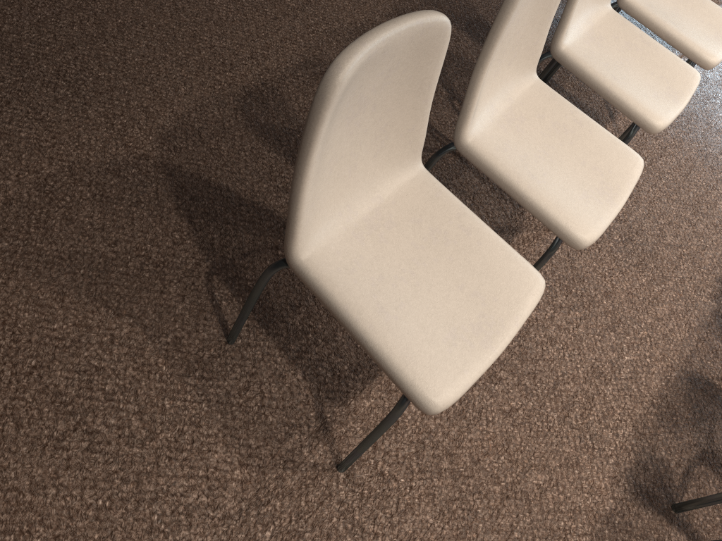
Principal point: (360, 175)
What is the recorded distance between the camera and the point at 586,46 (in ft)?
6.74

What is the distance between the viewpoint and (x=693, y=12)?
8.03ft

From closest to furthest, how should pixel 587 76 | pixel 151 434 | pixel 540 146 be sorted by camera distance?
pixel 151 434 → pixel 540 146 → pixel 587 76

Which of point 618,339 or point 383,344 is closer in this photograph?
point 383,344

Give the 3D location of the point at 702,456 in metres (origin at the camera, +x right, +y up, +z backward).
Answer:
(0.99, -0.82, -1.80)

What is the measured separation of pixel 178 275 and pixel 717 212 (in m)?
2.10

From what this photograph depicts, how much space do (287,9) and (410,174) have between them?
1231 millimetres

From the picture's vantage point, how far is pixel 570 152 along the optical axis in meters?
1.72

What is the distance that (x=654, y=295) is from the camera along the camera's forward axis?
2114mm

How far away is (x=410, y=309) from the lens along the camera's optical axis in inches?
49.6

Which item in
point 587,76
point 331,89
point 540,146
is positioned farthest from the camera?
point 587,76

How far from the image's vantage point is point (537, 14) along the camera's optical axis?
1.65 meters

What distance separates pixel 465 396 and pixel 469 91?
83 cm

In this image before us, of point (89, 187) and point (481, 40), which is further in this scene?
point (481, 40)

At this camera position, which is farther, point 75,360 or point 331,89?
point 75,360

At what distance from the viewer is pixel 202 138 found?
6.33 ft

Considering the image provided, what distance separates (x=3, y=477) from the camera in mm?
1272

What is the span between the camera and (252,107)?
2.07 meters

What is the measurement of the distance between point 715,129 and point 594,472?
6.04 feet

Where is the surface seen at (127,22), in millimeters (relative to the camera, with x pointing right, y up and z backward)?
(-801, 524, -2124)

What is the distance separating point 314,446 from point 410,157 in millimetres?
735

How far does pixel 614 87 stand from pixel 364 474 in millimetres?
1344

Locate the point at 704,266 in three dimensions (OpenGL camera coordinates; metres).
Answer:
(1.26, -0.34, -2.27)
